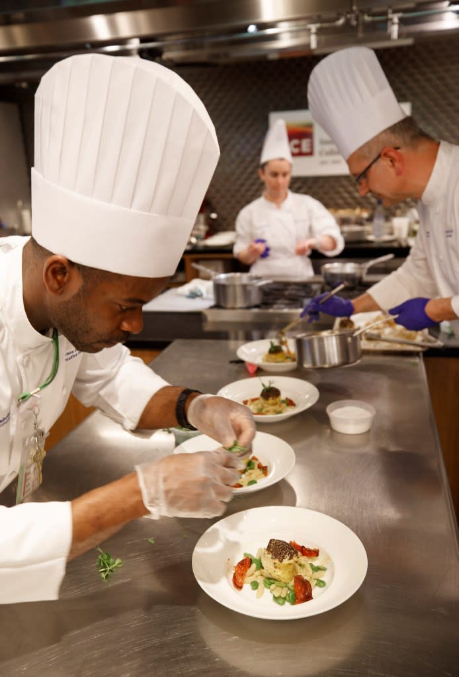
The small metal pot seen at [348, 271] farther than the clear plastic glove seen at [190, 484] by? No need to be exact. It's 184 cm farther away.
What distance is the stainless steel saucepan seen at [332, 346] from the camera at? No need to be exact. Approximately 215 cm.
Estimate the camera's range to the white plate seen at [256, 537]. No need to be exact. Roughly 150 cm.
